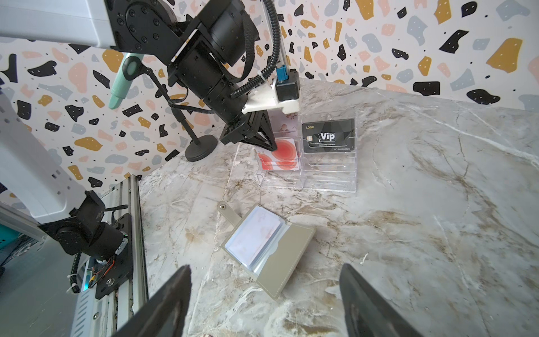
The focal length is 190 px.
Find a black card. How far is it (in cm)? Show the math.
Pixel: (330, 136)
Endpoints: (302, 136), (354, 135)
Apparent size = sqrt((354 - 302)^2 + (136 - 135)^2) = 52 px
True size: about 8.6 cm
Distance = focal length * true size / apparent size = 190 * 8.6 / 52 = 31.4 cm
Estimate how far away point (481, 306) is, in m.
0.200
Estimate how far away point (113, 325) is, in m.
0.325
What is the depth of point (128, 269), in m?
0.384
